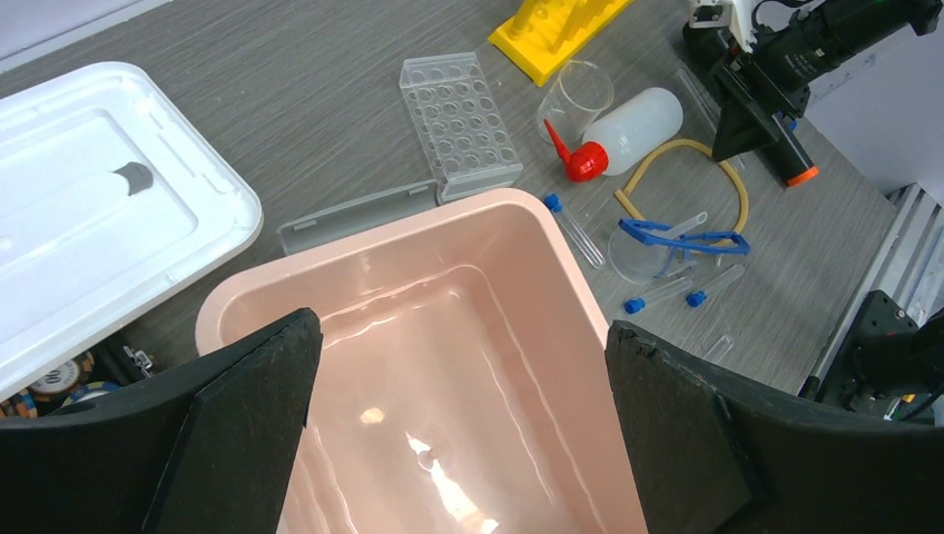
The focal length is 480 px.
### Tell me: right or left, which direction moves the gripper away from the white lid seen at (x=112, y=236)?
right

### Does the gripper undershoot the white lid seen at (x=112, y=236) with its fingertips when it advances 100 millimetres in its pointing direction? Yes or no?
yes

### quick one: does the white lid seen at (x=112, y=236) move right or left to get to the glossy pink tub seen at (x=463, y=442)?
right

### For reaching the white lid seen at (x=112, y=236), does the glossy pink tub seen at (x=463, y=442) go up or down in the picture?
up

